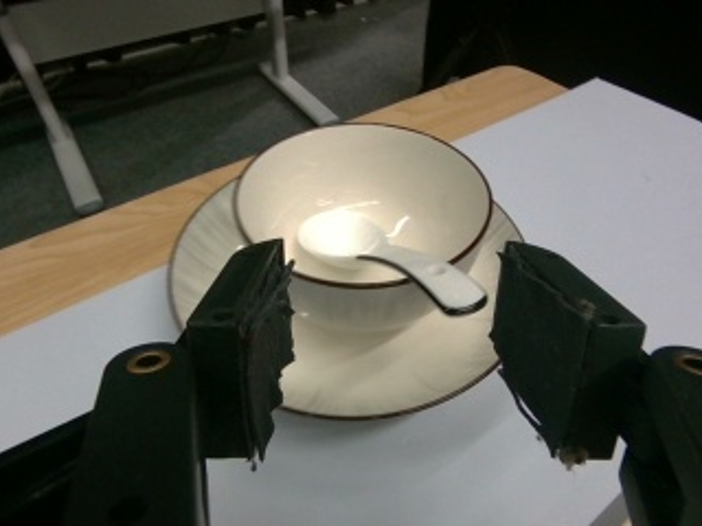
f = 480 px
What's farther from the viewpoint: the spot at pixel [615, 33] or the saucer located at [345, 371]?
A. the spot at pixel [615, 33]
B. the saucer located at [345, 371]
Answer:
A
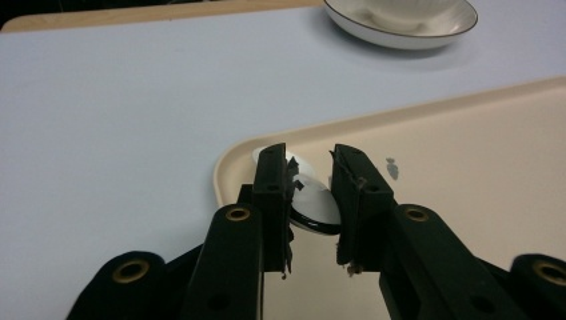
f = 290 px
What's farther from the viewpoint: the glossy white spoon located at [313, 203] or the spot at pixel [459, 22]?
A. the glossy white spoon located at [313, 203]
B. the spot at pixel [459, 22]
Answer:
B
